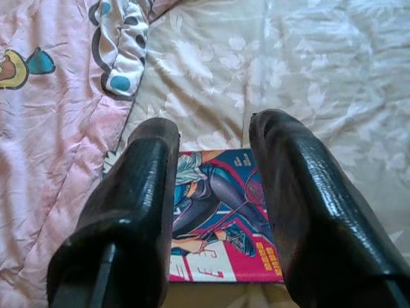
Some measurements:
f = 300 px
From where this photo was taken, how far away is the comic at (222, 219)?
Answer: 32.0 cm
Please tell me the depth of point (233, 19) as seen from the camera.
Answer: 49.7 cm
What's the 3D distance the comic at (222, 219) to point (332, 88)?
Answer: 24.8 cm
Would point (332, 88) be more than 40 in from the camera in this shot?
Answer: No
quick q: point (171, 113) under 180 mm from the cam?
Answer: No
